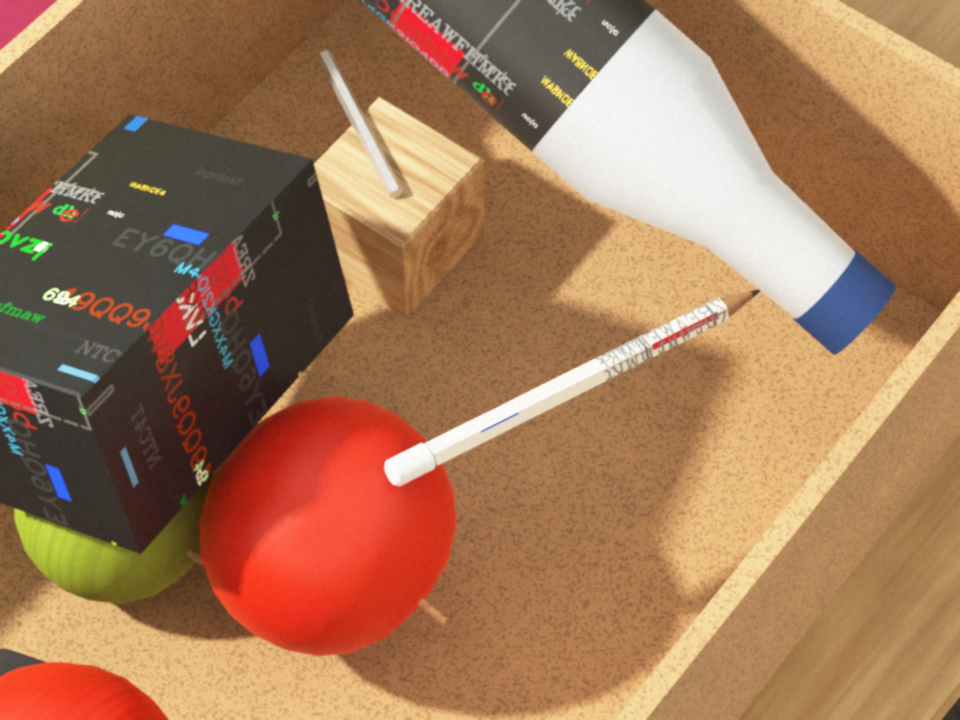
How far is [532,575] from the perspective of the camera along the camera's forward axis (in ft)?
2.554

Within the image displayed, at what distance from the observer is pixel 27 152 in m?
0.781

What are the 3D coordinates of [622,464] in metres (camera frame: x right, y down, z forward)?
(0.049, 0.036, 0.801)

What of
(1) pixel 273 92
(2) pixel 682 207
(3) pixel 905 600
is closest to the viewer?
(2) pixel 682 207

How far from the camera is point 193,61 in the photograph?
32.99 inches

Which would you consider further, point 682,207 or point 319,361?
point 319,361

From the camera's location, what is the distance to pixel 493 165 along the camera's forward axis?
86.8cm

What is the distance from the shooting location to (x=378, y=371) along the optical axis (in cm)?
82.0

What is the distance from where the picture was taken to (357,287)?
83.9 centimetres

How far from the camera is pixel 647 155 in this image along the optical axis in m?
0.714

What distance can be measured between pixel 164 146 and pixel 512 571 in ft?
0.605

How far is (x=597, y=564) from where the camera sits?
2.561 feet

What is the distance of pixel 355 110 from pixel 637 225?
0.115 meters

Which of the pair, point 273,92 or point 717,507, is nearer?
point 717,507

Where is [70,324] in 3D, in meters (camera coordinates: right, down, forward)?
(-0.118, -0.010, 0.667)

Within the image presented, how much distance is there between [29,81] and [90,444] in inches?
6.21

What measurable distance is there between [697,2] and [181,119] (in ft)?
0.646
